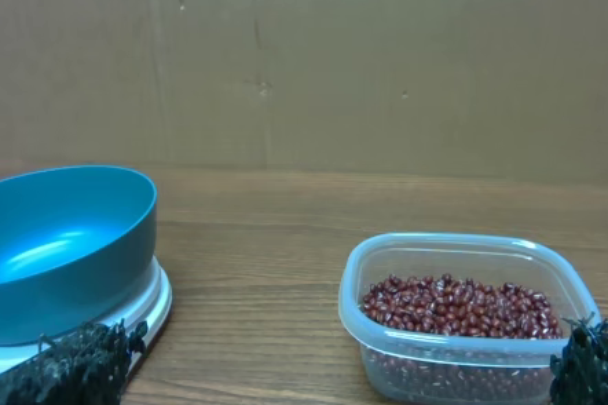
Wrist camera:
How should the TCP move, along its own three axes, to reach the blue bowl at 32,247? Move 27.0 centimetres to the left, 13.3 centimetres down and 24.6 centimetres forward.
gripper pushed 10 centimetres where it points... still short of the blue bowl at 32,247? yes
